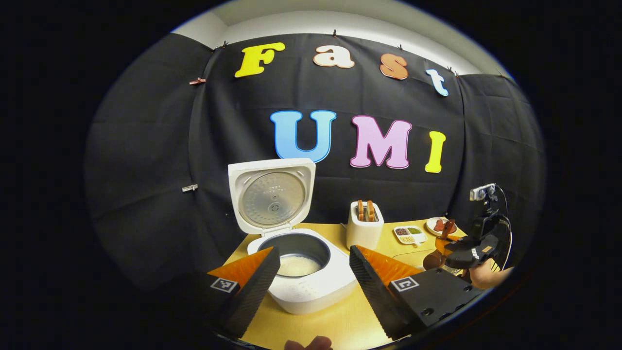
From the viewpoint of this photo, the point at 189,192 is 28.3 in away.
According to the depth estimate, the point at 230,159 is 30.9 in from the camera.
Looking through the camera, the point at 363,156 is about 31.2 in away.
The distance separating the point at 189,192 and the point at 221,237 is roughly 16.6 in.
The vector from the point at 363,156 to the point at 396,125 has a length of 11.5 in.
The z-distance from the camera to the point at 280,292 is 8.7 in.
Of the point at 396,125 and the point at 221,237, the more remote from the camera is the point at 221,237.
